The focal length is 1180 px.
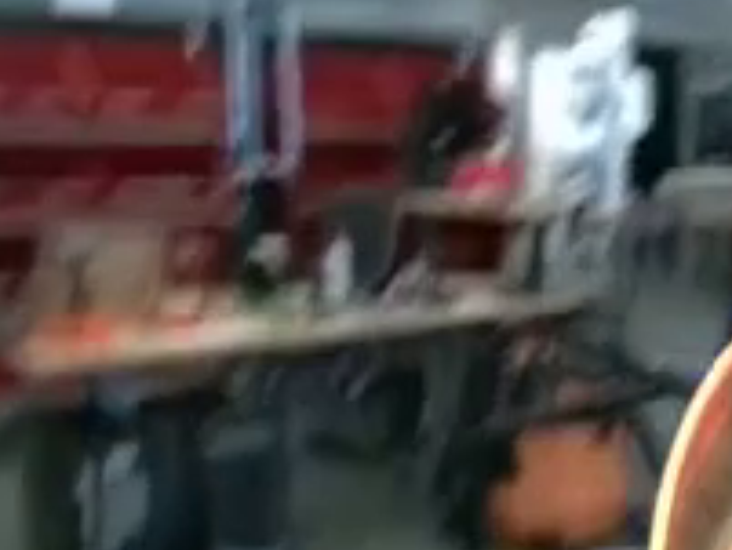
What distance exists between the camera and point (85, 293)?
3.12 meters

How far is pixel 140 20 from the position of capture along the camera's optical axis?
4238 mm

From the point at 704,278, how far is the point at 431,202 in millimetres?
2008

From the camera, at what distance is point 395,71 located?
4.75 meters

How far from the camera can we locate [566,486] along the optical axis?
10.281 ft

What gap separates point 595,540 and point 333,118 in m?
2.06

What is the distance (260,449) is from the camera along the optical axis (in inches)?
117.68

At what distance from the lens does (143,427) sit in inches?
113.70

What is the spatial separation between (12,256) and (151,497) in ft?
4.72

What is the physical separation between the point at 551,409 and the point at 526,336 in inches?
14.25

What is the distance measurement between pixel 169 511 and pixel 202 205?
171.6 centimetres

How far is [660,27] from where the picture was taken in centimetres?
536.9

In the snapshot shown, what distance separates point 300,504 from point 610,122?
148.2 cm

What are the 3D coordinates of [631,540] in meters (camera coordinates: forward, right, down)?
(3.291, 0.772, 0.769)

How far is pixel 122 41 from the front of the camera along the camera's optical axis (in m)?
4.24

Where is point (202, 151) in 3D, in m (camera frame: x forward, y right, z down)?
(4.338, -0.561, -0.426)

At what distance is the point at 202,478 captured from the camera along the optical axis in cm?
288.3

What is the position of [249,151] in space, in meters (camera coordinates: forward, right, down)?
(4.378, -0.400, -0.433)
